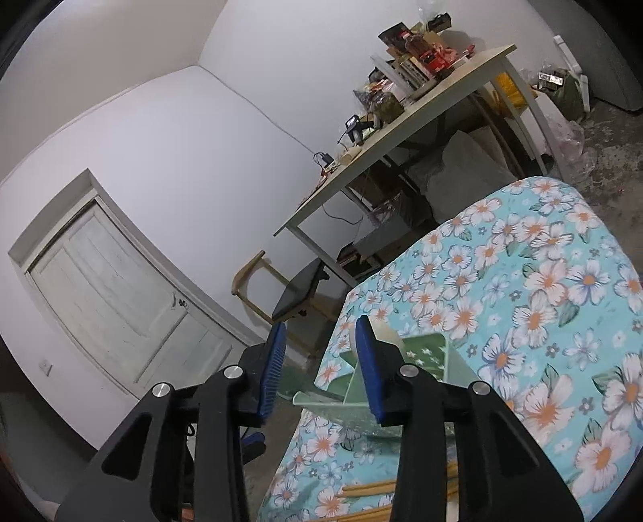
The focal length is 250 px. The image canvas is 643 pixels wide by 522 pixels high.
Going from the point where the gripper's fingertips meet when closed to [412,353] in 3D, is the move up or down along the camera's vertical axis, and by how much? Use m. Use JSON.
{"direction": "down", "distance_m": 0.042}

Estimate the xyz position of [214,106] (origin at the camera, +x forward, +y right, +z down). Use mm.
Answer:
(1827, -981, -1497)

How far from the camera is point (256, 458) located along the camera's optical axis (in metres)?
1.111

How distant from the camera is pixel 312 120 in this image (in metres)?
1.986

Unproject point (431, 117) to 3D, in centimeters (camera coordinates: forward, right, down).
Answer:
(54.4, 31.3, -41.1)

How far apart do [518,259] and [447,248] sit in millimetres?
163

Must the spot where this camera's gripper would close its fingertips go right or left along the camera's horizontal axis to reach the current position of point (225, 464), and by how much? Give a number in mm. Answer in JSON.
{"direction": "left", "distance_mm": 23}

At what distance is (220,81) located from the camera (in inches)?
77.62

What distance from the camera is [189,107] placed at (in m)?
1.671

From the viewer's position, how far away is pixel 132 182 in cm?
124.9

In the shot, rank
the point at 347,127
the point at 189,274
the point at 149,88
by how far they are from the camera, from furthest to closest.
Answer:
1. the point at 149,88
2. the point at 189,274
3. the point at 347,127

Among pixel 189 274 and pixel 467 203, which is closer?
pixel 467 203

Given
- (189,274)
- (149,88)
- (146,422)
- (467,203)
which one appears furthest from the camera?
(149,88)

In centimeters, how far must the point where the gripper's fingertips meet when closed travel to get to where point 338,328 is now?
45.8

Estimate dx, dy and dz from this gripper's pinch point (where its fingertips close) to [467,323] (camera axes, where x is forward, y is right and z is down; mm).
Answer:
(165, 207, 44)

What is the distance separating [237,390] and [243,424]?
1.2 cm

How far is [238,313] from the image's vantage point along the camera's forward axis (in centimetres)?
142.7

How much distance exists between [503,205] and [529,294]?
0.685 ft

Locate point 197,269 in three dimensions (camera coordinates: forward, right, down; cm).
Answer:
(136.7, -72.6, 2.5)

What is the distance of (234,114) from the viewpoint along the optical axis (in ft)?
6.313

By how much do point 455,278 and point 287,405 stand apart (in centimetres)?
134.7

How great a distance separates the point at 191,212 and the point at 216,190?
0.269 m

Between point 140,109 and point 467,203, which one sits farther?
point 140,109

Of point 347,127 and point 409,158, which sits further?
point 409,158

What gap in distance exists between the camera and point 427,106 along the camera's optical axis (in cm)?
51.3

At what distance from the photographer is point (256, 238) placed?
165.8cm

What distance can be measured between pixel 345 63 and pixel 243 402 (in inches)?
85.19
